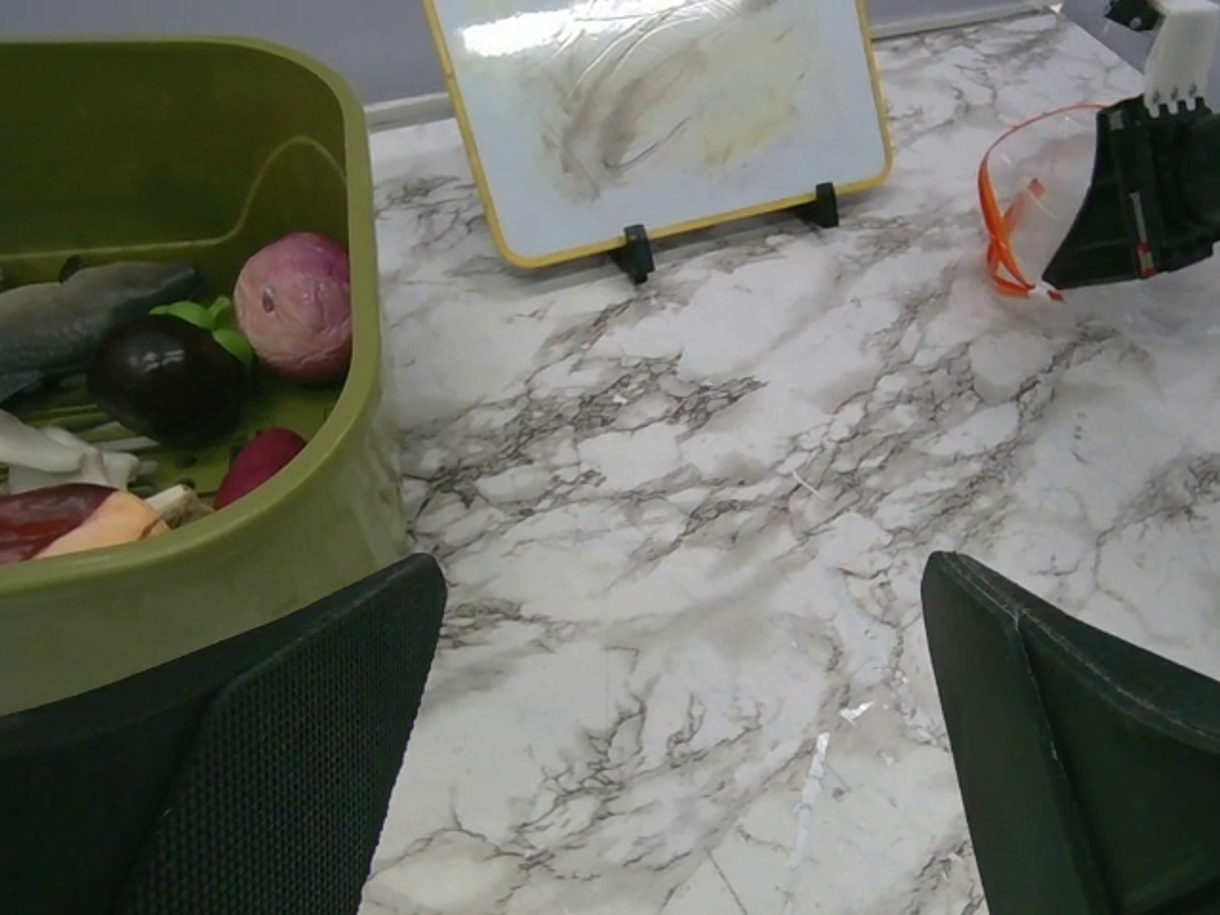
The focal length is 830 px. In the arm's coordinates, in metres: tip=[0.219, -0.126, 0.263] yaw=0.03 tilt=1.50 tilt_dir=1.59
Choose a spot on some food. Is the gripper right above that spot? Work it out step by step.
Food: at (164, 372)
Spot straight below the gripper: (631, 853)
Offset right in the picture ≈ -0.226 m
Offset up in the picture ≈ 0.187 m
Picture right, in the arm's axes = (cos(yaw), sin(yaw)) = (cos(0.03), sin(0.03)) = (1.000, 0.030)
Picture up, in the arm's axes = (-sin(yaw), cos(yaw)) = (-0.030, 1.000)
Move = offset right × picture right + offset up × picture up = -0.226 × (1.000, 0.030) + 0.187 × (-0.030, 1.000) = (-0.232, 0.180) m
New position = tip + move = (0.219, -0.126) + (-0.232, 0.180) = (-0.013, 0.054) m
Distance to move = √((-0.232)² + 0.180²) = 0.294 m
Lined up (within 0.02 m)? 0.294 ≥ 0.02, so no
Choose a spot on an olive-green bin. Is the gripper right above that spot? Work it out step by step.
Olive-green bin: at (136, 113)
Spot straight below the gripper: (631, 853)
Offset right in the picture ≈ -0.251 m
Offset up in the picture ≈ 0.290 m
Picture right, in the arm's axes = (cos(yaw), sin(yaw)) = (cos(0.03), sin(0.03)) = (1.000, 0.030)
Picture up, in the arm's axes = (-sin(yaw), cos(yaw)) = (-0.030, 1.000)
Move = offset right × picture right + offset up × picture up = -0.251 × (1.000, 0.030) + 0.290 × (-0.030, 1.000) = (-0.260, 0.282) m
New position = tip + move = (0.219, -0.126) + (-0.260, 0.282) = (-0.041, 0.156) m
Distance to move = √((-0.260)² + 0.282²) = 0.384 m
Lined up (within 0.02 m)? 0.384 ≥ 0.02, so no
